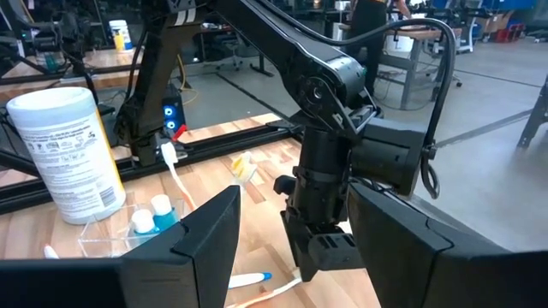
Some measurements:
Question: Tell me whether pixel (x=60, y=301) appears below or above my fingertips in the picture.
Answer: Below

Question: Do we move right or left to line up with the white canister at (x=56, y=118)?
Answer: Left

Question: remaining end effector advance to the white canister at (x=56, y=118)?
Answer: ~287 millimeters

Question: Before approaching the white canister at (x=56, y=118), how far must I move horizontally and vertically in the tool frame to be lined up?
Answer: Left: 319 millimeters, then down: 39 millimeters

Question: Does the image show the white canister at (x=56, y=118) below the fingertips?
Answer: No

